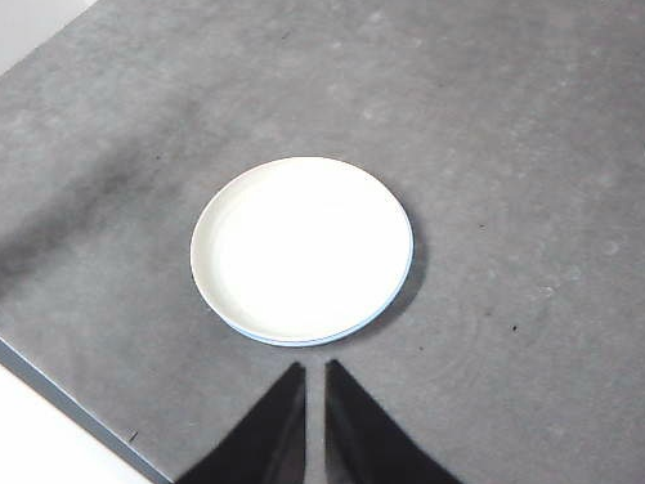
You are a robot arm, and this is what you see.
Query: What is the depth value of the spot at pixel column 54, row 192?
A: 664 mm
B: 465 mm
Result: A: 664 mm
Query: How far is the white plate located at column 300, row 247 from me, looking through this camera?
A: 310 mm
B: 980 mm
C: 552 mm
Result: C: 552 mm
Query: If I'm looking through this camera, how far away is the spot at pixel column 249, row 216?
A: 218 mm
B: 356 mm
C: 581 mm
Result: C: 581 mm
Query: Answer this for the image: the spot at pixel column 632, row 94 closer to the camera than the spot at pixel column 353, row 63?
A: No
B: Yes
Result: B: Yes
